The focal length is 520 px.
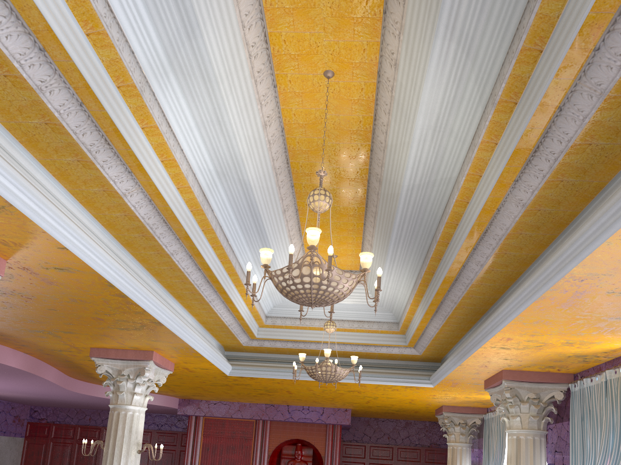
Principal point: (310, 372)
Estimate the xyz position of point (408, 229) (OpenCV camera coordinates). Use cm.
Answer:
(116, -169, 615)

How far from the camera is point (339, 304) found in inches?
363

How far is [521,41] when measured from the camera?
2.99m

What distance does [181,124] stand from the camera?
4.31 metres

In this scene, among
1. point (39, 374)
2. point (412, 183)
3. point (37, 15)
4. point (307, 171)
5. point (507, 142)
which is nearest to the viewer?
point (37, 15)

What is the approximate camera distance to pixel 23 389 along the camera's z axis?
12.6 m

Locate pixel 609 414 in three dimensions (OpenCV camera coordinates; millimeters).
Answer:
(3772, 538, 6560)

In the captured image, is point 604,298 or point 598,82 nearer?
point 598,82

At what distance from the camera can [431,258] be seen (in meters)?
6.12

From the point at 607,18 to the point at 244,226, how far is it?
4404mm

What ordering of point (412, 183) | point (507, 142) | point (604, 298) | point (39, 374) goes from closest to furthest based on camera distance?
point (507, 142) → point (604, 298) → point (412, 183) → point (39, 374)

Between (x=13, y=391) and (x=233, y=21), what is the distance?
39.8 feet

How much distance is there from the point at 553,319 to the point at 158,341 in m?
5.19

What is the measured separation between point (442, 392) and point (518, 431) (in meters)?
2.65

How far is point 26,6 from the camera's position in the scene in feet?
8.92

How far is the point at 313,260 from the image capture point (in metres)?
3.78

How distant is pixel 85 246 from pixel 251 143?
1.81m

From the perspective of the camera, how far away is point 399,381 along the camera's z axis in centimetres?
997

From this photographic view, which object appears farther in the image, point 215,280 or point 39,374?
point 39,374

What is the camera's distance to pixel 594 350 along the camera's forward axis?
251 inches

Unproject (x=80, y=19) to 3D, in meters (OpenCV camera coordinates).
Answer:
(-1.33, -2.05, 3.02)

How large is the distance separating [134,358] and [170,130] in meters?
4.72

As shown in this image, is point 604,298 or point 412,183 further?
point 412,183
